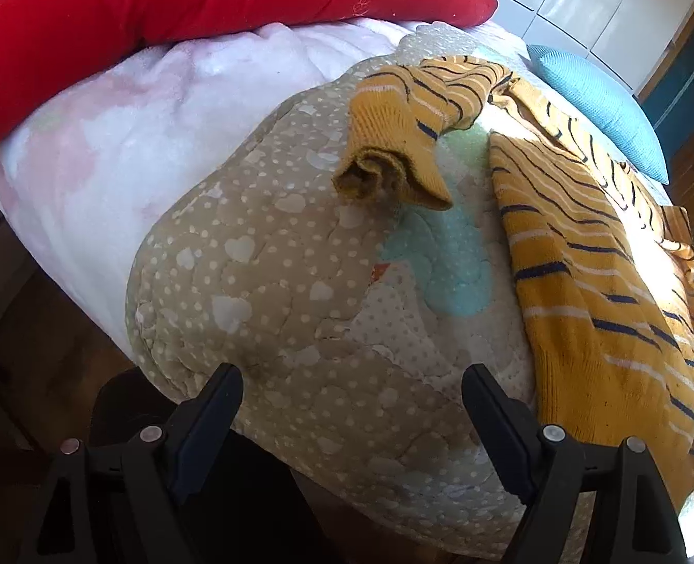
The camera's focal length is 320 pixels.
Give me the difference in range between point (433, 54) and the pale pink blanket seen at (112, 140), the first being farther. Spell it out. -> One hundred ninety-five millimetres.
Quick one: depth of point (296, 225)? Spell it out. -> One hundred thirty-five millimetres.
Could you check if point (159, 462) is closer to the camera than 100 millimetres? (Y/N) -> Y.
Point (418, 382) — depth? Spell it out. -> One hundred twenty millimetres.
Is point (494, 522) set back farther from the camera than point (560, 177)? (Y/N) -> N.
Is the separation between point (324, 56) and the camera under 100 millimetres? (Y/N) -> N.
